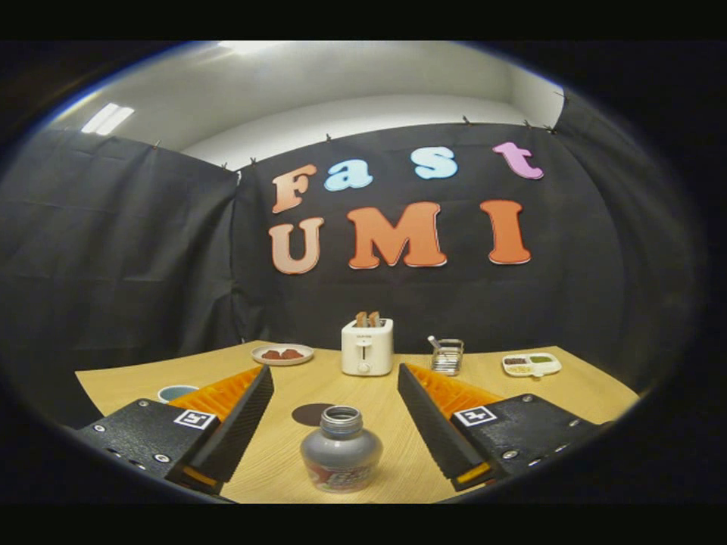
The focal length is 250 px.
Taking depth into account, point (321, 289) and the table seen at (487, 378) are 28.4 in apart.
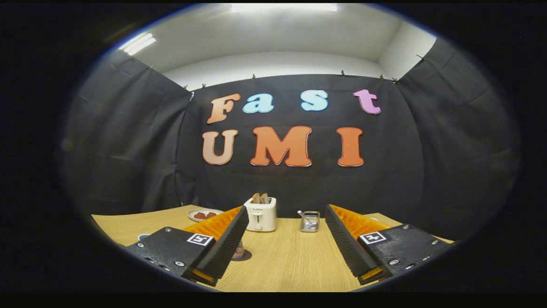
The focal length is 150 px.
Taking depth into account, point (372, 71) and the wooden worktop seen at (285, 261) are 96.9 in apart.
